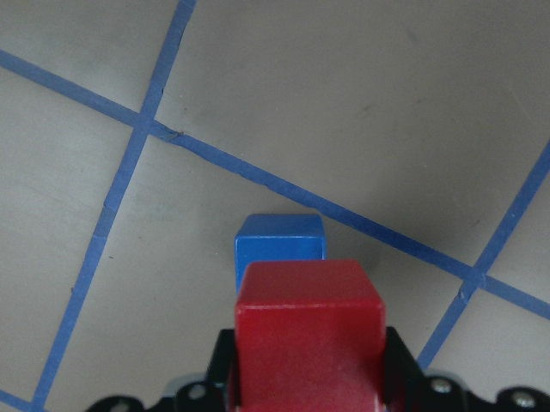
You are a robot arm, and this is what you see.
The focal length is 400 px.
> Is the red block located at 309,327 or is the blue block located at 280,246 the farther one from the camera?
The blue block
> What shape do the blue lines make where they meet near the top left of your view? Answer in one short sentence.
They make a cross shape.
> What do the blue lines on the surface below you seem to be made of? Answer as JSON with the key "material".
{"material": "tape"}
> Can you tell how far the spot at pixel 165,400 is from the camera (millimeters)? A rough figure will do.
111mm
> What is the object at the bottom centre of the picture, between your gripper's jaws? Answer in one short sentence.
It is a red block.
